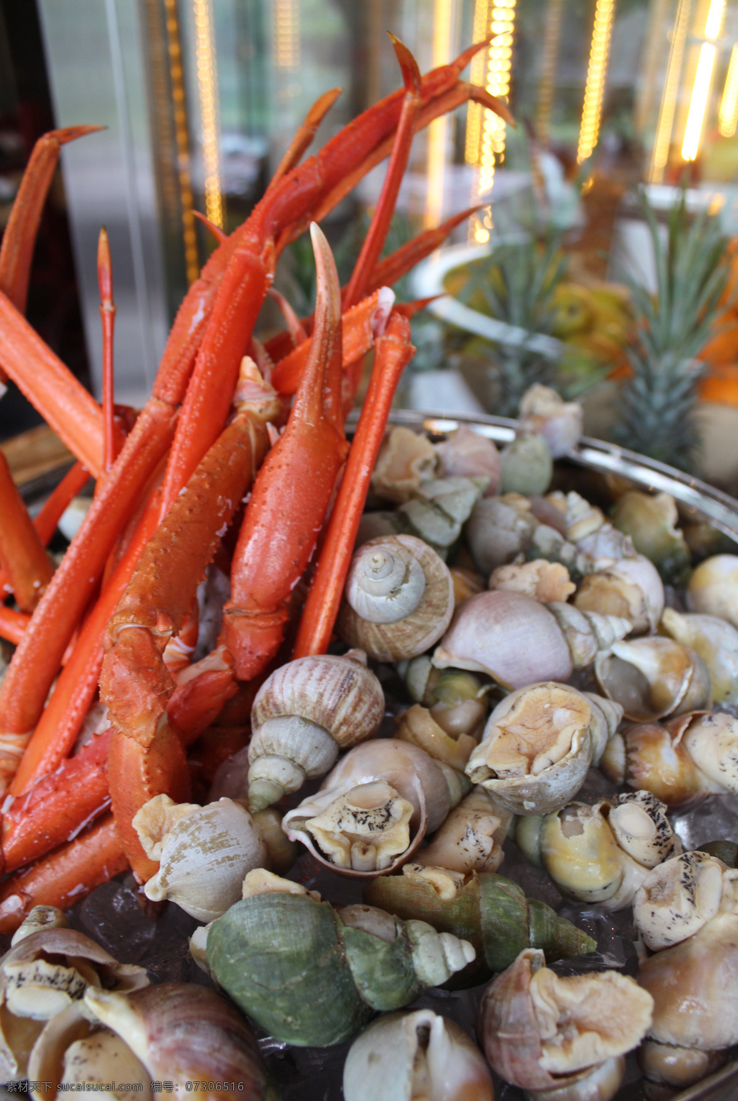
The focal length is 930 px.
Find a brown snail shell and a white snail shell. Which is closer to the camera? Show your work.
Brown snail shell: pixel (374, 807), depth ≈ 30.5 cm
White snail shell: pixel (505, 640), depth ≈ 36.1 cm
Depths: 30.5 < 36.1
Closer to the camera: brown snail shell
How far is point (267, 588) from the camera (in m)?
0.35
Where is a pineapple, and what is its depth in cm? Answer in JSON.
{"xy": [522, 307], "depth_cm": 84.6}
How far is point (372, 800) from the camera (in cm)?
30.7
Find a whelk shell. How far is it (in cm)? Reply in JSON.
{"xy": [534, 749], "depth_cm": 32.4}
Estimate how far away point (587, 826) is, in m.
0.32
